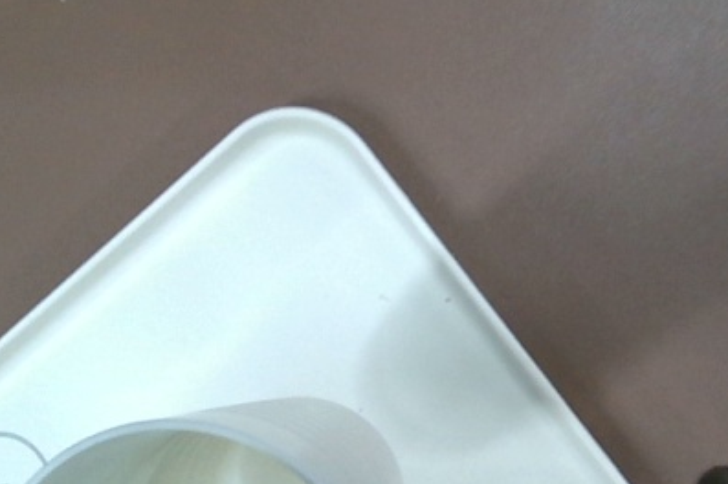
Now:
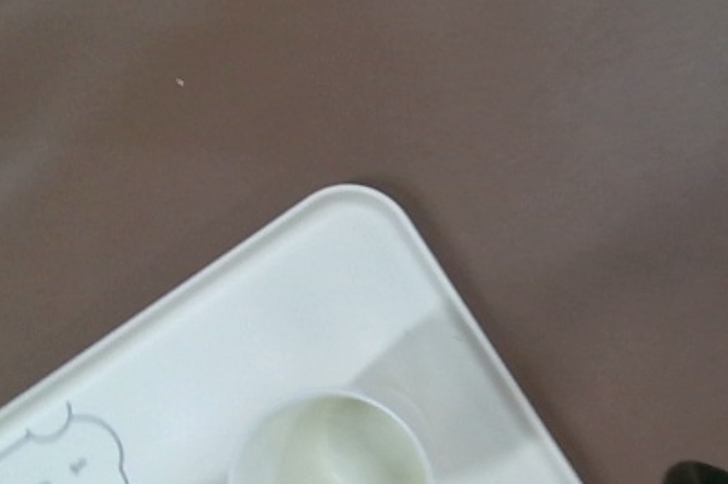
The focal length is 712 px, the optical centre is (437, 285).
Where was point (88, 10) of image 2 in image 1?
out of view
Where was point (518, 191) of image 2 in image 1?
[514, 96]
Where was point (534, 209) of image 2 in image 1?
[538, 119]
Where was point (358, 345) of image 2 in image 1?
[322, 319]
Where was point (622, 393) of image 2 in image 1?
[674, 356]
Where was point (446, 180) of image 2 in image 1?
[417, 90]
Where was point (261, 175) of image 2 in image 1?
[176, 107]
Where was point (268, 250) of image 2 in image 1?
[195, 205]
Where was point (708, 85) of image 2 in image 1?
out of view
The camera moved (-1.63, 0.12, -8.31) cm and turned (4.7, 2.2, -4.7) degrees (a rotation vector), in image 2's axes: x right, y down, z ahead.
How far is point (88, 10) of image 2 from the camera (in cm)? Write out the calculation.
In image 1: out of view, so can't triangulate
Estimated depth ≈ 35.6 cm
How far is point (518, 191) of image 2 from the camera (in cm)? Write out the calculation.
In image 1: (514, 96)
Lens distortion: small
Corrected for the turn = (514, 96) rotated by (-4.7, -2.2, 4.7) degrees = (498, 163)
Shift in y = 163 - 191 = -28 px
Pixels from centre = 163 - 285 = -122 px
Depth = (focal length * move down - pixels from centre * move ahead) / shift = (712 * 0.12 - (-122) * (-8.31)) / (-28) = (85.44 - 1013.82) / (-28) = -928.38 / (-28) = 33.2 cm
